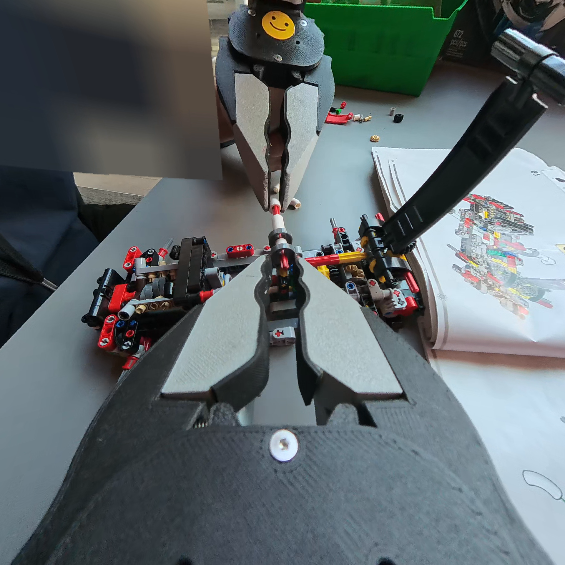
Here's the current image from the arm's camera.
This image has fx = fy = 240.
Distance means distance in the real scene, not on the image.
Q1. How far is pixel (68,339) from pixel (324,549)?
A1. roughly 22.7 centimetres

Q2. How far does the camera sit from pixel (150,220)?
A2. Looks like 25.9 centimetres.

Q3. What's the distance to pixel (535,268) from the camera position?
A3. Somewhere near 17.9 centimetres.

Q4. Report the depth difference of pixel (31,461) with respect to pixel (324,549).
A4. Something like 10.4 centimetres.

Q5. Estimate, in the real 3D scene, the distance from pixel (31,491) to pixel (544,333).
A5. Best guess: 31.6 centimetres.

Q6. Is it pixel (68,339) or pixel (544,333) that's closer to the camera?
A6. Pixel (544,333) is closest.

Q7. How much is the distance from pixel (535,268) to pixel (31,461)?
A7. I get 36.3 centimetres.

